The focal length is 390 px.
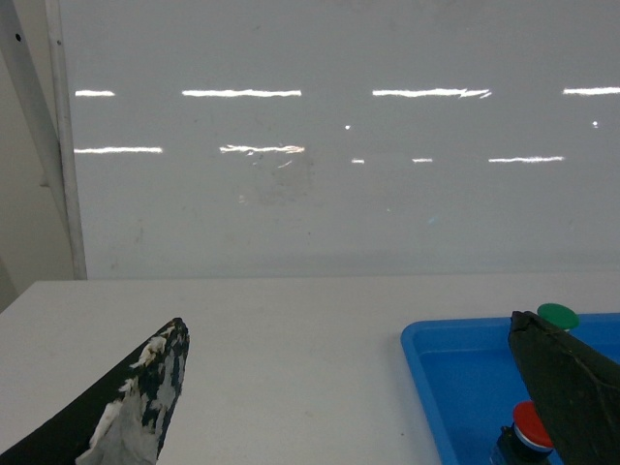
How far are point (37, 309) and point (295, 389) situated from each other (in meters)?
0.390

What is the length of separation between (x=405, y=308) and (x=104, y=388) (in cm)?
49.8

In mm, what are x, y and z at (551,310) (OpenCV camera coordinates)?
(243, 72, 409)

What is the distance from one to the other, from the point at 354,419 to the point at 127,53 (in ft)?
1.869

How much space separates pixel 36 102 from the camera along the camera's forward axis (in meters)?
0.548

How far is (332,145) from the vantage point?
0.596 meters

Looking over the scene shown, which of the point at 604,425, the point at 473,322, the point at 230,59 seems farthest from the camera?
the point at 230,59

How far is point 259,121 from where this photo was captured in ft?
1.920

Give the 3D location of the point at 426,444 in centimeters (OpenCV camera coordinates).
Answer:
(9.9, 18.7, 36.1)

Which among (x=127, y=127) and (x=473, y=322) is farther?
(x=127, y=127)

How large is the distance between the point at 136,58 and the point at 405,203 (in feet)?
1.479

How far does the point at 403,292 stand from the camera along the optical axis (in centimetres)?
57.8

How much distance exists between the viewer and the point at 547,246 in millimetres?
641

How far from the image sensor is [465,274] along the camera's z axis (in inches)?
24.37

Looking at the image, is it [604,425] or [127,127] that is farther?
[127,127]

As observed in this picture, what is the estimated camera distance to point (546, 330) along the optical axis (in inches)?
3.52

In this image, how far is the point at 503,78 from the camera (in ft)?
1.915
